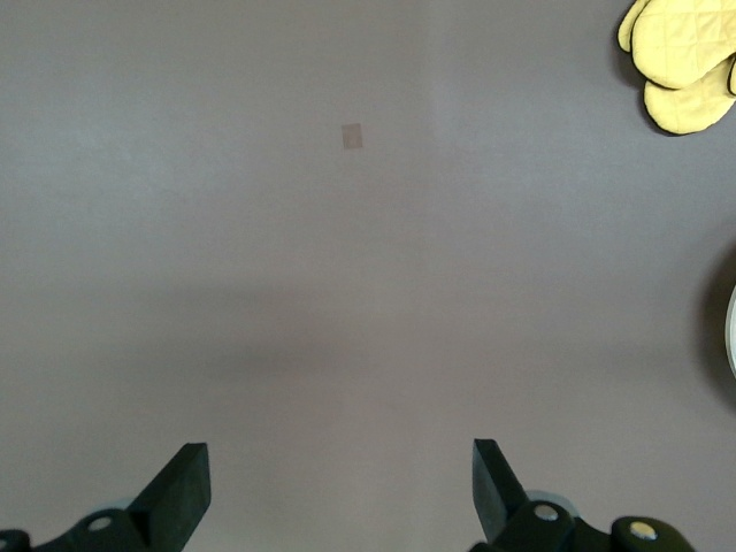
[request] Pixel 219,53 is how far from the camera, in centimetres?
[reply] 54.7
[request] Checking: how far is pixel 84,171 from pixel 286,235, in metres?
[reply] 0.281
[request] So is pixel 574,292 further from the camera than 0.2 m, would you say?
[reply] yes
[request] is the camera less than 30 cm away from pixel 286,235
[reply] no
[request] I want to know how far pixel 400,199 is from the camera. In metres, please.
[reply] 0.560
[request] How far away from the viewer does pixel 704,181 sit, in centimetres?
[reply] 53.5
